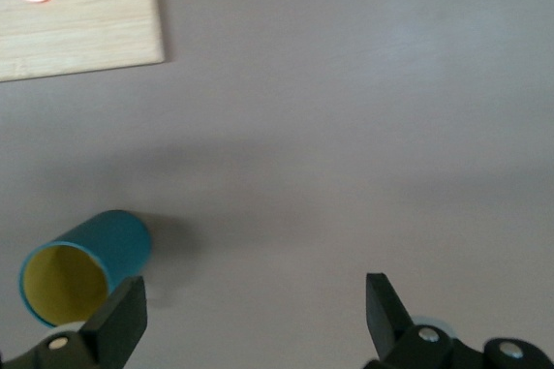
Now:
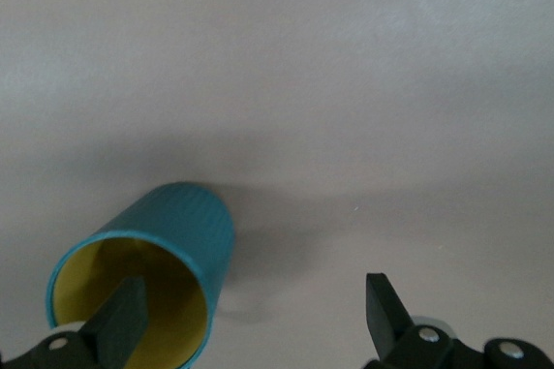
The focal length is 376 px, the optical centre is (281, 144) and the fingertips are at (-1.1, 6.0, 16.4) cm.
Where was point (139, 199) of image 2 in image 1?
[86, 220]
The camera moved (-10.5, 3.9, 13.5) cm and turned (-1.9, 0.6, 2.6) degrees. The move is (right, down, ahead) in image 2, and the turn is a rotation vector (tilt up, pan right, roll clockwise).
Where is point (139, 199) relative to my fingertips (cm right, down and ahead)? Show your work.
In image 1: (86, 220)
Lens distortion: small
Corrected for the turn = (86, 220) rotated by (1.9, -0.6, -2.6) degrees = (86, 216)
Parallax in x = 86 - 139 = -53 px
Pixels from centre = 86 - 281 = -195 px
Depth = (focal length * move right - pixels from centre * move ahead) / parallax = (376 * (-10.5) - (-195) * 13.5) / (-53) = (-3948 - (-2632.5)) / (-53) = -1315.5 / (-53) = 24.8 cm
Right of the camera = (x - centre x) * depth / focal length = (139 - 281) * 24.8 / 376 = -9.4 cm
Down from the camera = (y - centre y) * depth / focal length = (199 - 144) * 24.8 / 376 = 3.6 cm
From the fingertips = (right, down, depth) - fingertips = (-9.4, 3.6, 24.8) - (-1.1, 6.0, 16.4) = (-8.3, -2.4, 8.4) cm
Would the fingertips close on that exact spot? no
